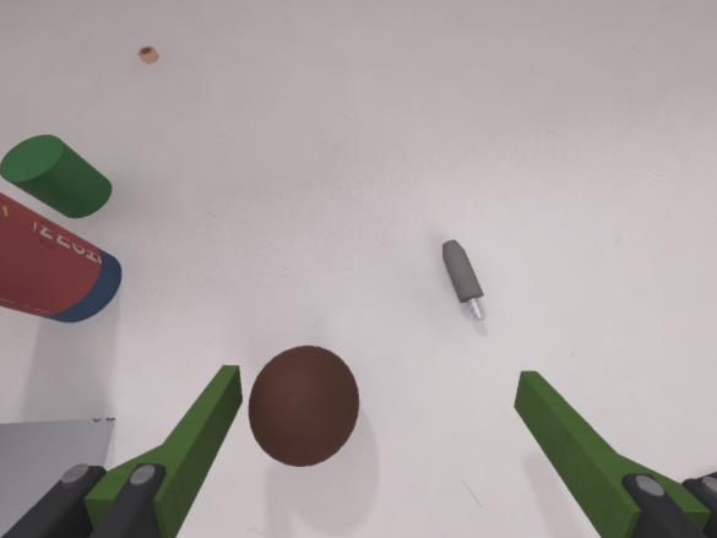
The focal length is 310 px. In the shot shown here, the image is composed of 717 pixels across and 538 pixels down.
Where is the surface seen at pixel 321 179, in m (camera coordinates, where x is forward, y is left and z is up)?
(0.194, 0.024, 0.058)

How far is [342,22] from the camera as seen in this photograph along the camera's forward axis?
0.857ft

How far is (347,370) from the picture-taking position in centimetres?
12.1

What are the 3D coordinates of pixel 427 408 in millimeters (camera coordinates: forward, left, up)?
(140, -30, -62)

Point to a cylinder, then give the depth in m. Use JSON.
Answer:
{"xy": [55, 175], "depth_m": 0.165}

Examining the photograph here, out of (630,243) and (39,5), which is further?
(39,5)

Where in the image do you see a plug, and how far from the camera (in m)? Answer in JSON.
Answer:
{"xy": [463, 277], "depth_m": 0.151}

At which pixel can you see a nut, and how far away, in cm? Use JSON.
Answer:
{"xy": [148, 54], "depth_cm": 24.6}

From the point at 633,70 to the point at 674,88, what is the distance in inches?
1.13

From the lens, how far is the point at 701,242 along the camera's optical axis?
6.48 inches

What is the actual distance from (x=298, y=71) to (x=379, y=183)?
129 mm

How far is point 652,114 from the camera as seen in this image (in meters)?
0.201

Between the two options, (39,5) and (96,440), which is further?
(39,5)

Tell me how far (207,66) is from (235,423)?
26.9 cm

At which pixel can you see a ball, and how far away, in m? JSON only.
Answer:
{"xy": [303, 406], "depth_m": 0.103}

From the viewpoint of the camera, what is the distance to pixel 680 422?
13.4cm

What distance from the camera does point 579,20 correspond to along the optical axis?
0.245m

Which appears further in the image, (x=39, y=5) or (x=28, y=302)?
(x=39, y=5)

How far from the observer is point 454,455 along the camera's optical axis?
133mm

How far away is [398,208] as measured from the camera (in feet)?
0.598

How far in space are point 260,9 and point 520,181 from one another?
28.3 centimetres
